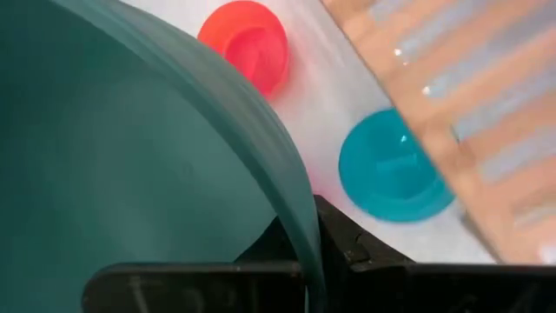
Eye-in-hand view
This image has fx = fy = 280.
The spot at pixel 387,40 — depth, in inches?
6.4 in
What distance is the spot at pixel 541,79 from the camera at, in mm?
140 mm
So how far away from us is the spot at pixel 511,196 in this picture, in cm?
15.1 cm
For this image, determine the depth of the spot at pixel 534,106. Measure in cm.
14.2 cm
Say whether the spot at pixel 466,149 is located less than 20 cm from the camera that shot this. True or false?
true
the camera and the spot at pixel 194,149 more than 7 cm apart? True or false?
true
